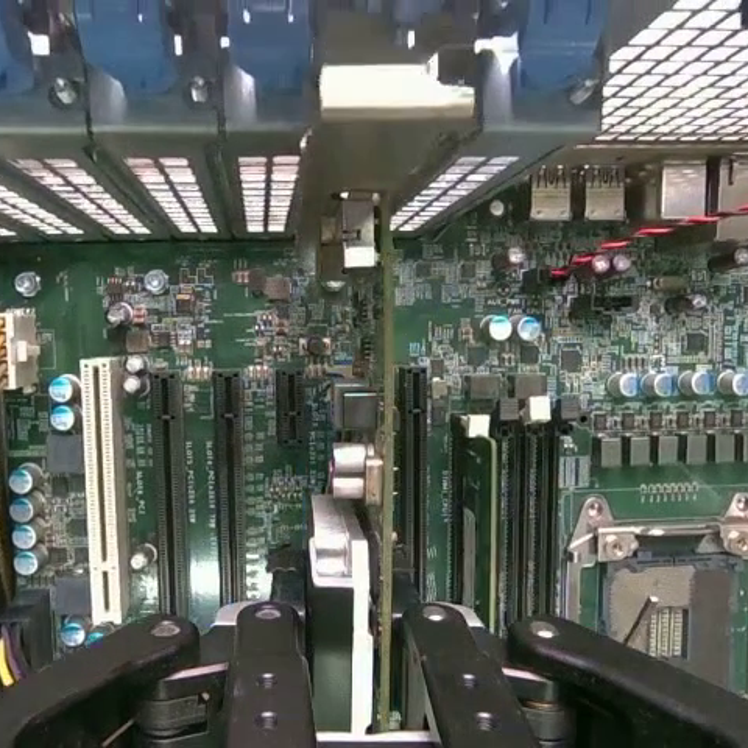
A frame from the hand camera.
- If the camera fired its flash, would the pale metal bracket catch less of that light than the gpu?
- No.
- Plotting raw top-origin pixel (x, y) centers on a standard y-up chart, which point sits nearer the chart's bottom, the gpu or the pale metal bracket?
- The pale metal bracket.
